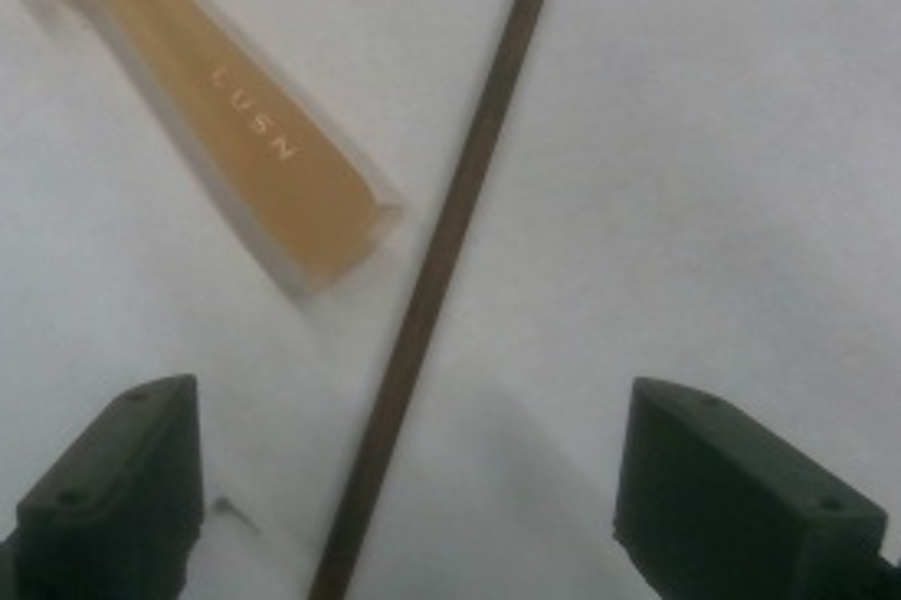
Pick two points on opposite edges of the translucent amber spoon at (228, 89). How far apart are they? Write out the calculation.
True span ≈ 1.5 cm
Endpoints: (188, 127), (256, 65)
Apparent span = √((256 − 188)² + (127 − 65)²) = 92 px
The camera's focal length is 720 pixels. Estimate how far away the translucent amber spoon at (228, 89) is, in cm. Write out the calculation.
Distance = focal length × true span ÷ apparent span = 720 × 1.5 ÷ 92 = 11.7 cm
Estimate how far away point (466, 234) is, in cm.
12.9
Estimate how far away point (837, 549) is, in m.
0.064
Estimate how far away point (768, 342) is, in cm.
12.9
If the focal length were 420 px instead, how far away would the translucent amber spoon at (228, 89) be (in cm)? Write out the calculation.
Distance = focal length × true span ÷ apparent span = 420 × 1.5 ÷ 92 = 6.8 cm
